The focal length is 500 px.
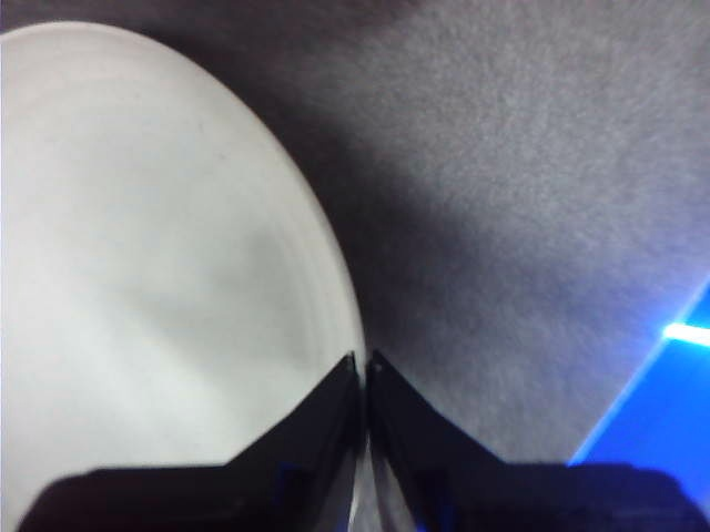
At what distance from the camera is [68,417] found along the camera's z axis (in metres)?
0.196

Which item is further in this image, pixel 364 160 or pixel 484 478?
pixel 364 160

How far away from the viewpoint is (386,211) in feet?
0.560

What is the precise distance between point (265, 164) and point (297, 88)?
0.116 feet

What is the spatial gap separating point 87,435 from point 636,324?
7.86 inches

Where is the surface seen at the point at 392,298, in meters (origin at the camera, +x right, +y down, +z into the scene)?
(0.010, 0.011, 0.172)

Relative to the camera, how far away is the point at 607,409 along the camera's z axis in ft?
0.532

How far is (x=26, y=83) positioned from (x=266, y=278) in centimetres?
10.6

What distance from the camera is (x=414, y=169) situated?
168 millimetres

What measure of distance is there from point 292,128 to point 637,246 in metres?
0.118

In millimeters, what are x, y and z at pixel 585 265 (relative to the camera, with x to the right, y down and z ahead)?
(70, 0, 160)

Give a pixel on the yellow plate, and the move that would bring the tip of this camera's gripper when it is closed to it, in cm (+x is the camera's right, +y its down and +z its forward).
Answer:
(145, 277), offset (-7.7, -2.3, 4.8)

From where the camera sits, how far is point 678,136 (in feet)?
0.497

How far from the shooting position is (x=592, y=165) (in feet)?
0.513

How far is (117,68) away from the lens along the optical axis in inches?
6.38

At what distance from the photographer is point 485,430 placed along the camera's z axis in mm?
170

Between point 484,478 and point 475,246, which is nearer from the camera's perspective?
point 484,478

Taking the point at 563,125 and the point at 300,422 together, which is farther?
the point at 563,125
